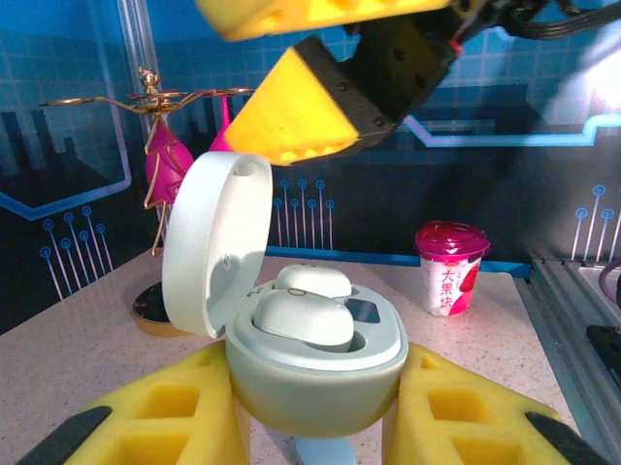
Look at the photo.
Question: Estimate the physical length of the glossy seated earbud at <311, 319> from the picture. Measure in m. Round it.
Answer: 0.02 m

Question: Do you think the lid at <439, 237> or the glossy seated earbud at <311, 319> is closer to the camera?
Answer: The glossy seated earbud

